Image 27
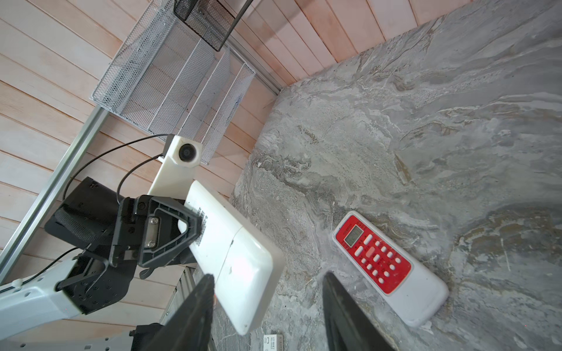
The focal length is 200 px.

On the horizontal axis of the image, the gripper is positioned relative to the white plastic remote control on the left.
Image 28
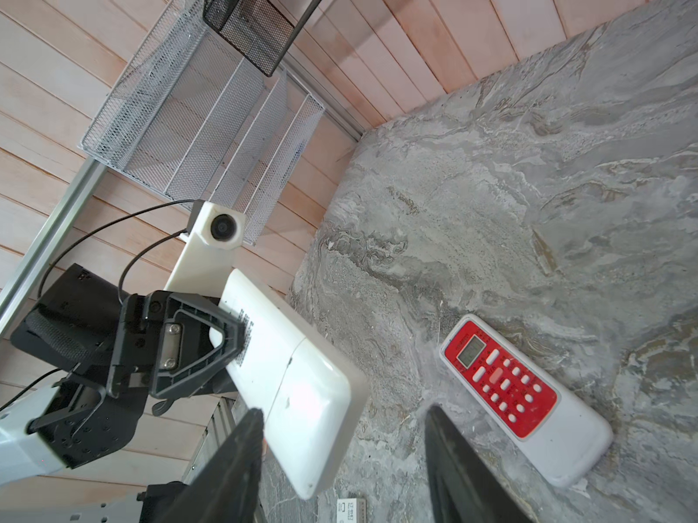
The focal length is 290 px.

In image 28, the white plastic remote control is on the right.
